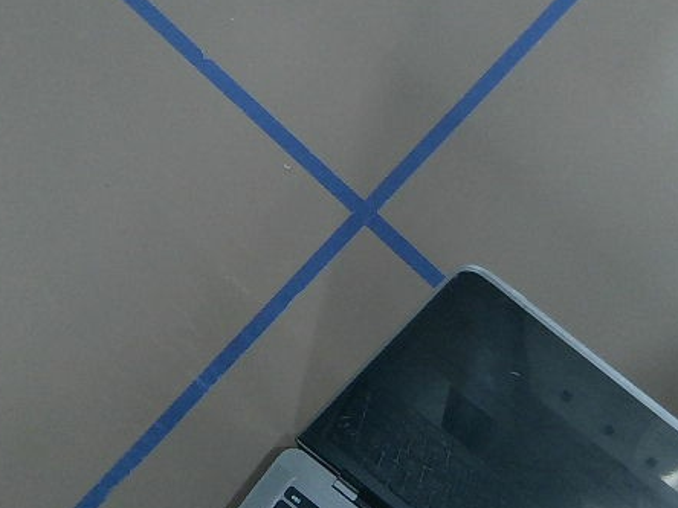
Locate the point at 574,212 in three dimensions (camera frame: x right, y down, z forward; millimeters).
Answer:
(141, -25, 418)

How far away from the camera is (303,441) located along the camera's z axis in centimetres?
40.9

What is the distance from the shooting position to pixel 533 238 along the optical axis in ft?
1.369

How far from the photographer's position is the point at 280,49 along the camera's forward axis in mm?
429

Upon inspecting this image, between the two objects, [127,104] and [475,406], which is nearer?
[475,406]

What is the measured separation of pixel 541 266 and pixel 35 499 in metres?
0.323

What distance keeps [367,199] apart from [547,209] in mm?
108

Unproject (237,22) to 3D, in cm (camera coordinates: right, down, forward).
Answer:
(-6.1, -14.0, 43.1)

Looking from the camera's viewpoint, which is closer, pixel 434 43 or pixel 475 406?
pixel 475 406

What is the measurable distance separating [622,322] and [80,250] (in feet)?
1.058

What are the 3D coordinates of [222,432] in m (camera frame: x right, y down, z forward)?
(-0.067, 0.104, 0.414)

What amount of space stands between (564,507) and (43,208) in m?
0.350

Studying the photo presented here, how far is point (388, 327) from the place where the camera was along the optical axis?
0.416m

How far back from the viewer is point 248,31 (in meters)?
0.431

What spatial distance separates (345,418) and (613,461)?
0.156 meters

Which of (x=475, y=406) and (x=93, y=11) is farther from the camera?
(x=93, y=11)

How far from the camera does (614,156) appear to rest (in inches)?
16.50

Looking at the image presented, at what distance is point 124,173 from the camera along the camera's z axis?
426mm

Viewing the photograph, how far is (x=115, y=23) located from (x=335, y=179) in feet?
0.534

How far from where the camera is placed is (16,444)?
16.39 inches

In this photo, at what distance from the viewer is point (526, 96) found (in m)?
0.423
